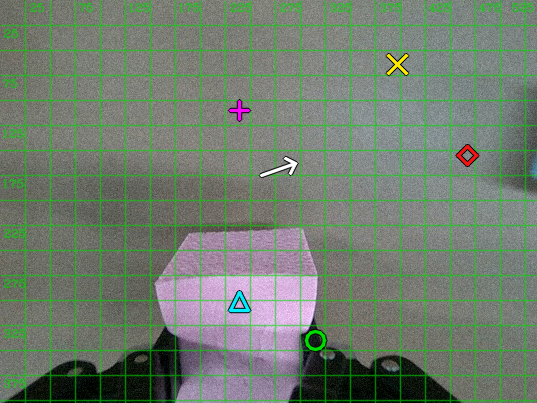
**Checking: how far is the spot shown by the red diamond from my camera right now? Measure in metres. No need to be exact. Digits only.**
0.21

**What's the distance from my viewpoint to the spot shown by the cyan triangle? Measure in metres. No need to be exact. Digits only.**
0.13

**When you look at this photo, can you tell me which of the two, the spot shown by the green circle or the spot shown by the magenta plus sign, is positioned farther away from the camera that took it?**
spot shown by the magenta plus sign

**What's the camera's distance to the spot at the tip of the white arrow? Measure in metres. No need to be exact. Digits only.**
0.21

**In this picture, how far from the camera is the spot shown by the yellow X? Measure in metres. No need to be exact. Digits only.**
0.20

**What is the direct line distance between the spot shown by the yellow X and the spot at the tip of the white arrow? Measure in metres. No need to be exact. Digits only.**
0.08

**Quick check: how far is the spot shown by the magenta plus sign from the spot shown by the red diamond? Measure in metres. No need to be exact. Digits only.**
0.14

